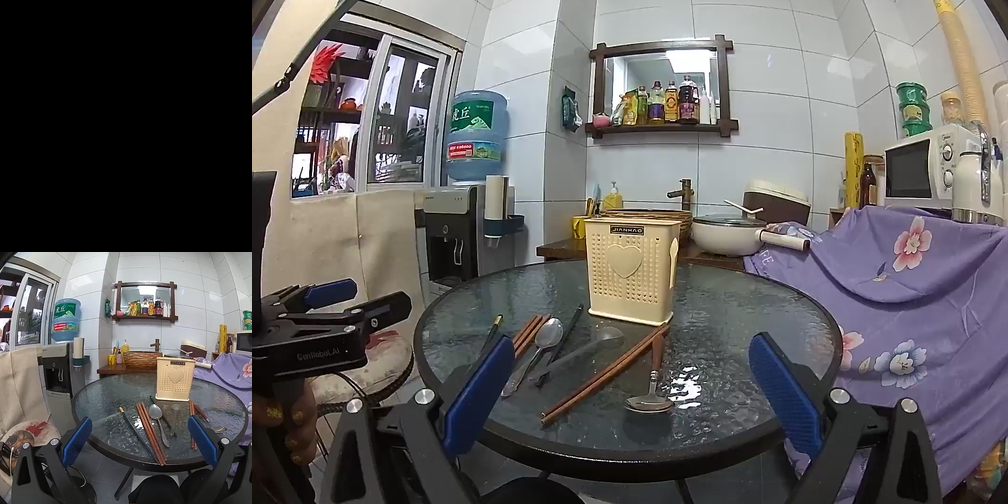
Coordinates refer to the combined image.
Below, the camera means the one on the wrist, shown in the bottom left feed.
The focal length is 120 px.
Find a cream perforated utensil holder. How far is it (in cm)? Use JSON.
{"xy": [175, 378], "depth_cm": 41.4}
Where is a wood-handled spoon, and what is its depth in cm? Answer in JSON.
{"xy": [208, 419], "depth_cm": 29.1}
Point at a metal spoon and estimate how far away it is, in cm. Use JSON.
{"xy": [157, 416], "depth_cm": 32.7}
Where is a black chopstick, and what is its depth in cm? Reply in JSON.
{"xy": [137, 433], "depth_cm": 26.1}
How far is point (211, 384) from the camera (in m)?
0.67
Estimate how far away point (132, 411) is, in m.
0.36
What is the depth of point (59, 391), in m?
0.86
